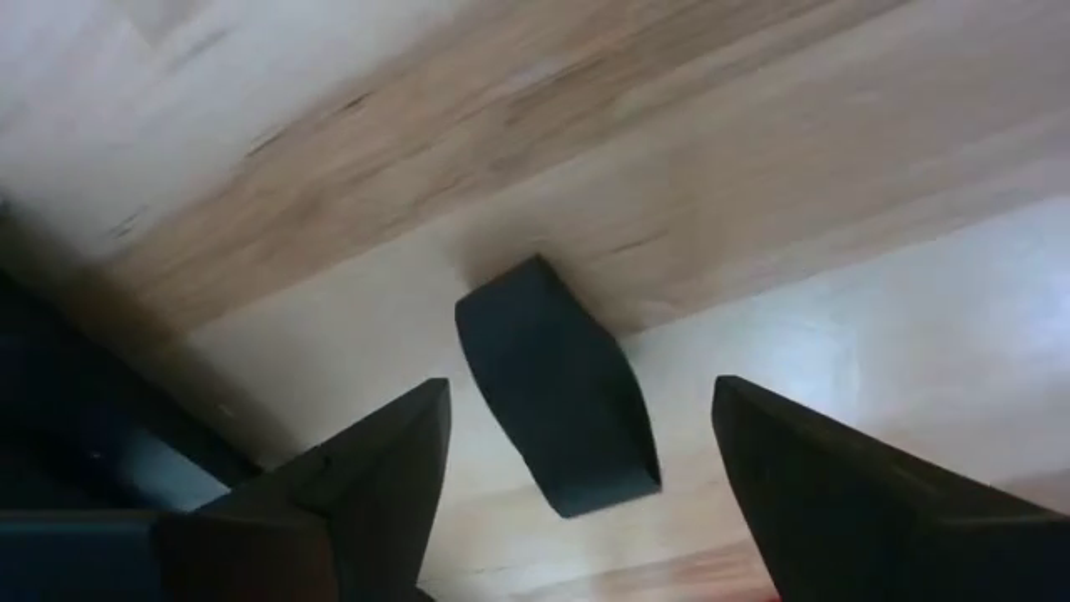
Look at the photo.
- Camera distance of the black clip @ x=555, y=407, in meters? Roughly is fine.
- Maybe 0.10 m.
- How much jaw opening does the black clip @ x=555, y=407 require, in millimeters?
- It's about 26 mm across.
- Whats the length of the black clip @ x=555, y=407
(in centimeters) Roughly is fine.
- Approximately 5 cm.
